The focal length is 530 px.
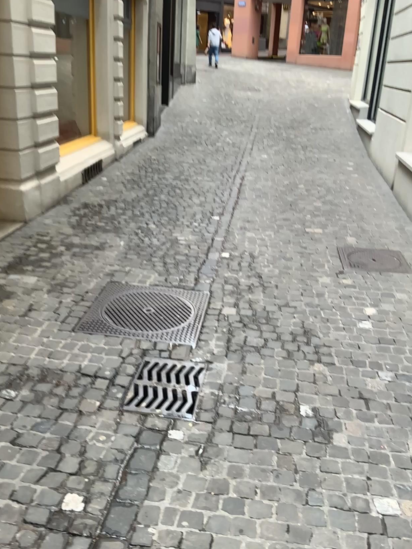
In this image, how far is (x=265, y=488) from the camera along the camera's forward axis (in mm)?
2266

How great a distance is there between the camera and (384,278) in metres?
4.50

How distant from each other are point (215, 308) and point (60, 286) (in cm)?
120

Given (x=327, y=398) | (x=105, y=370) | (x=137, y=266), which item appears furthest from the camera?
(x=137, y=266)

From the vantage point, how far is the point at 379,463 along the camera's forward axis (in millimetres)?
2449

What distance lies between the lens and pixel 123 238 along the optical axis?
4.91 m

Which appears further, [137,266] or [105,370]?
[137,266]

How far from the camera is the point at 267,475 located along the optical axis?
2.34m

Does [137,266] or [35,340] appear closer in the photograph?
[35,340]

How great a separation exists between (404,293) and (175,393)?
7.39ft

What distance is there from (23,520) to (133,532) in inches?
16.6

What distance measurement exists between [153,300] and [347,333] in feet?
4.61

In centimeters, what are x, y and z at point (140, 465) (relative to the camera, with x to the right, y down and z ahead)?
(-29, 84, 237)

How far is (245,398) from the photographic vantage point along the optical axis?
9.49 feet

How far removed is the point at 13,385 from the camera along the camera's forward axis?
2.87 metres

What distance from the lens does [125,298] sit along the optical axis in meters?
3.96

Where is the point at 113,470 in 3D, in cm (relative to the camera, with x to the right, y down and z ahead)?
(-40, 84, 232)

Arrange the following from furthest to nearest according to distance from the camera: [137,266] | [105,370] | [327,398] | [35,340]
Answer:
1. [137,266]
2. [35,340]
3. [105,370]
4. [327,398]

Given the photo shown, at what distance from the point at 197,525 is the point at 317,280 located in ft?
8.71

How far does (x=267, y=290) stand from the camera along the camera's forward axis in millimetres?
4172

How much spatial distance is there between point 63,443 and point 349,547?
4.26ft

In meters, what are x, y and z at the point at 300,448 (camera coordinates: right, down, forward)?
(0.44, 0.81, 2.52)
